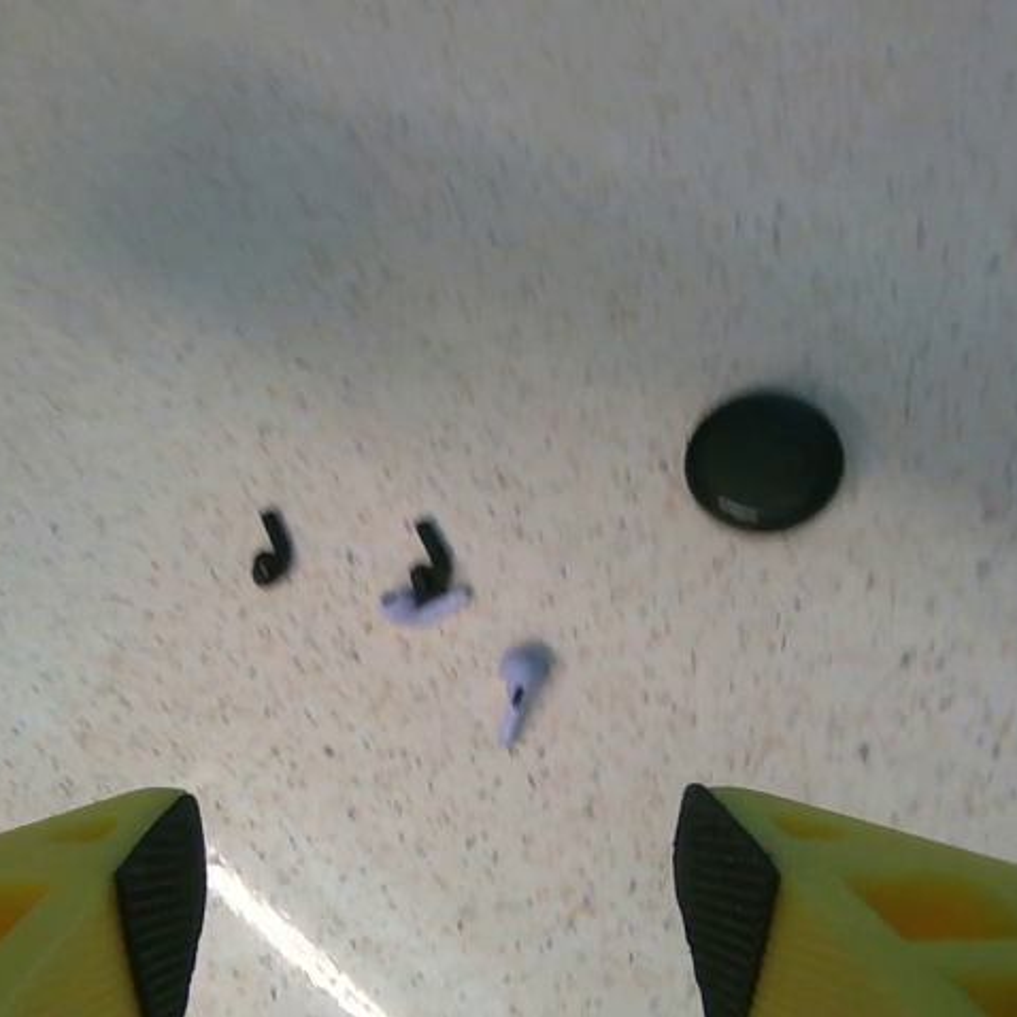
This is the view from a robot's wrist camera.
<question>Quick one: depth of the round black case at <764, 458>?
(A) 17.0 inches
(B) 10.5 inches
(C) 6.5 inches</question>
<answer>B</answer>
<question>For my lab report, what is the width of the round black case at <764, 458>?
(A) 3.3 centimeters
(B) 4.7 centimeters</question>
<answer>B</answer>
